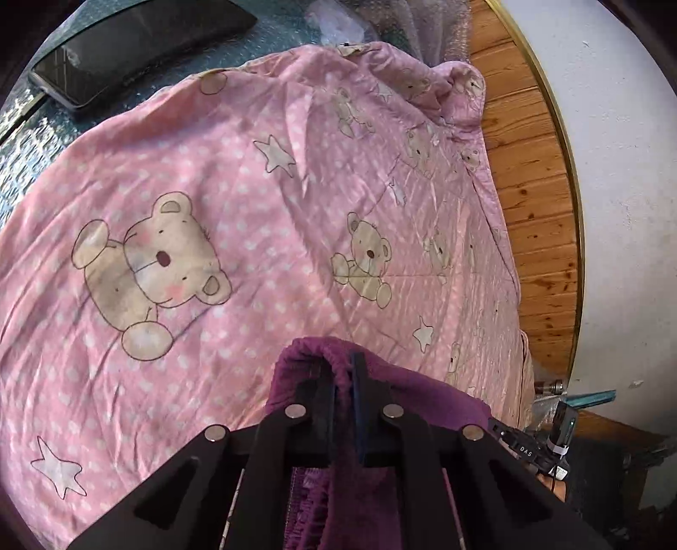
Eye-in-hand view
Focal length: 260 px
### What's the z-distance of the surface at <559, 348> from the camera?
722 mm.

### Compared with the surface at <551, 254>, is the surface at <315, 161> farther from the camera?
No.

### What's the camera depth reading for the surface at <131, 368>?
69 mm.

